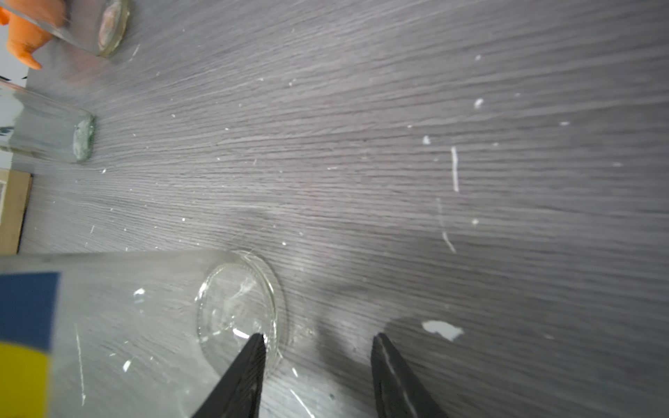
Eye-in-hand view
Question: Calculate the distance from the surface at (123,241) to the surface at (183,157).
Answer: 3.7 inches.

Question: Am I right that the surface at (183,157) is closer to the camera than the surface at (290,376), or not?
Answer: No.

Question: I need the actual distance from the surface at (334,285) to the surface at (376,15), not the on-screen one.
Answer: 4.9 inches.

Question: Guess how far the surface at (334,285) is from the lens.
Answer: 4.3 inches.

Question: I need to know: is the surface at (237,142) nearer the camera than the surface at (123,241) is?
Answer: Yes.

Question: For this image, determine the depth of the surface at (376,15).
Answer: 4.5 inches.

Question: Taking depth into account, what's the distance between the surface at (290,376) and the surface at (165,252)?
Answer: 4.9 inches.

